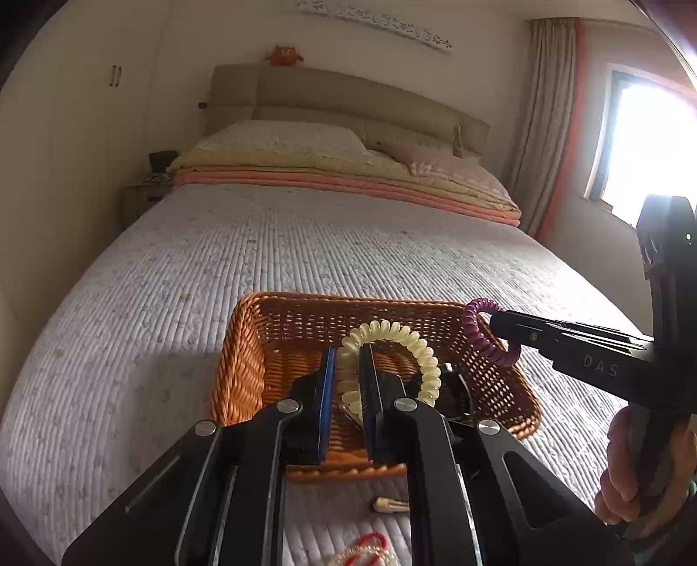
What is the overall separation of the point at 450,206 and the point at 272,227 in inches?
35.44

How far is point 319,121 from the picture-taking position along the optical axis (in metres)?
1.309

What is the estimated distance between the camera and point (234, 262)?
434mm

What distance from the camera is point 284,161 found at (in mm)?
925

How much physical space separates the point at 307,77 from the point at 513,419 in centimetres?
170.1

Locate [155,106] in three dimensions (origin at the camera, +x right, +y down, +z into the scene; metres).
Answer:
(-1.259, -1.188, 1.097)

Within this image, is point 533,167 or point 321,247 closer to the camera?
point 321,247

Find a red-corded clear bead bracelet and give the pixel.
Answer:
(370, 551)

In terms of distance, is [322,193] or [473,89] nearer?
[322,193]

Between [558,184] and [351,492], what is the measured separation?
220.5 centimetres

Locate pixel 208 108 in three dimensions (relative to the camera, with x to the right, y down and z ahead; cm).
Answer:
(-82.3, -105.7, 115.7)

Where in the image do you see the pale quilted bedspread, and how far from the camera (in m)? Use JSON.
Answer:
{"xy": [174, 279], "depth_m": 0.359}

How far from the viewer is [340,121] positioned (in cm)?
134.0

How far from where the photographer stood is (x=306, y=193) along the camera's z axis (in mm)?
915

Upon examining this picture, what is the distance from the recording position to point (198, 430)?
0.199ft

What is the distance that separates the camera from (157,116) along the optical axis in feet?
3.760

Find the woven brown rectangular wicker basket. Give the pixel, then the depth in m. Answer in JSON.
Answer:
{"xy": [244, 362], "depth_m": 0.214}

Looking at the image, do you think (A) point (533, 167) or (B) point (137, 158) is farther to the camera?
(A) point (533, 167)

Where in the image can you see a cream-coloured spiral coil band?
(384, 344)

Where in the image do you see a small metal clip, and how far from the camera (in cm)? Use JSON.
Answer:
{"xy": [390, 505], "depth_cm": 16.1}

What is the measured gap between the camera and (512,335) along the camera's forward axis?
0.497 feet

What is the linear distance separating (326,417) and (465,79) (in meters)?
2.265
